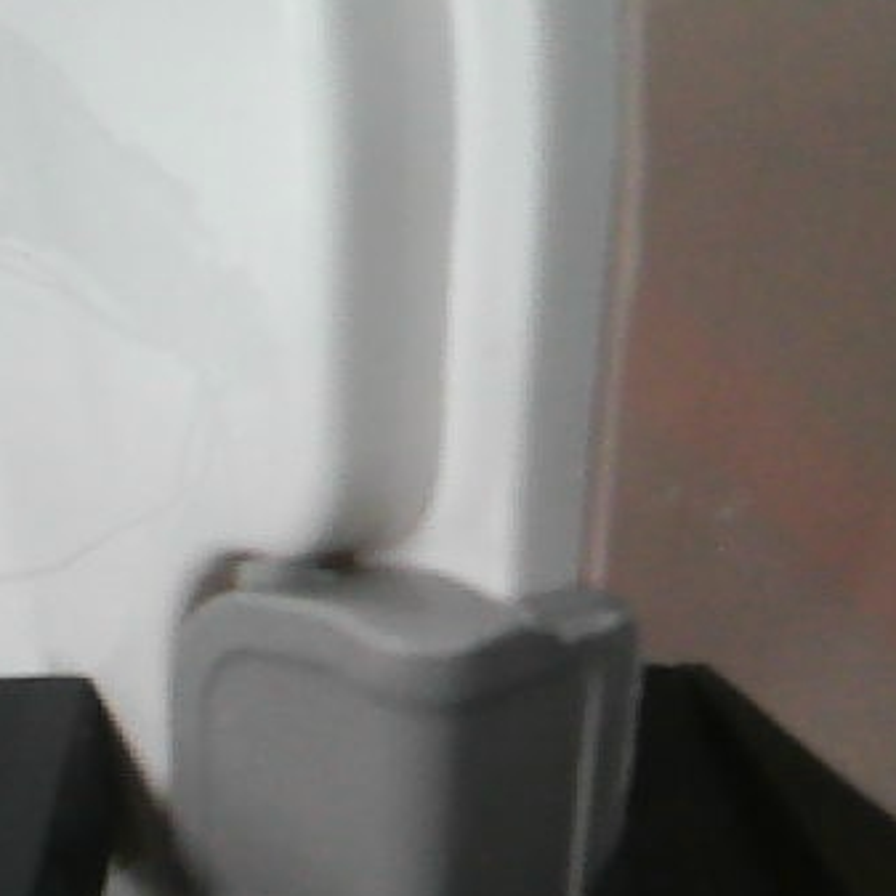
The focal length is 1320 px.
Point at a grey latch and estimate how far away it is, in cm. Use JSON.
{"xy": [392, 817], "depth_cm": 8.0}
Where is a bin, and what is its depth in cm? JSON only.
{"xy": [128, 206], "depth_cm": 10.0}
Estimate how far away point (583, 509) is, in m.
0.090
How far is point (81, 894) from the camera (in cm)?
9.5
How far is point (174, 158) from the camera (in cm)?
9.3
